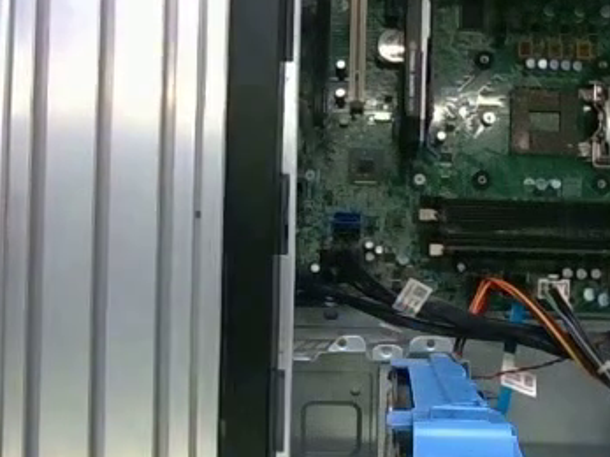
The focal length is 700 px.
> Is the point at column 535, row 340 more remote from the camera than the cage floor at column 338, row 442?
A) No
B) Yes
A)
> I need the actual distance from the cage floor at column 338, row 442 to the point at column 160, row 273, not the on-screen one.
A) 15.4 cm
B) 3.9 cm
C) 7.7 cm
A)
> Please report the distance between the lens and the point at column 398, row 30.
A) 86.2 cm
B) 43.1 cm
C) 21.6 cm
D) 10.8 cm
B)
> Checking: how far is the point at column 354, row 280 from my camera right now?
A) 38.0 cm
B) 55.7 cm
A)
